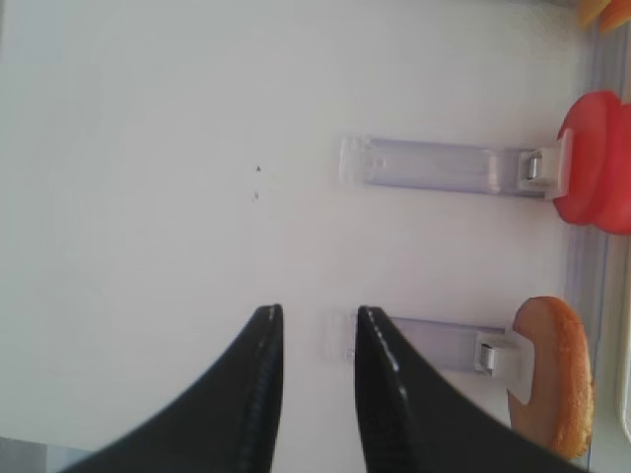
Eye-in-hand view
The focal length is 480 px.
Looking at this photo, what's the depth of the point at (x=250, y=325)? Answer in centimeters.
roughly 10.4 cm
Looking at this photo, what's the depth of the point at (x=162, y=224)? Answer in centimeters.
roughly 37.2 cm
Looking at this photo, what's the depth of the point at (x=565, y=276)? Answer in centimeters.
roughly 34.3 cm
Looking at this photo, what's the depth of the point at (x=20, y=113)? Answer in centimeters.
roughly 38.3 cm
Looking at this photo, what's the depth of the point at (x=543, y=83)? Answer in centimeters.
roughly 34.7 cm
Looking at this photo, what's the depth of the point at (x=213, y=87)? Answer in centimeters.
roughly 36.8 cm
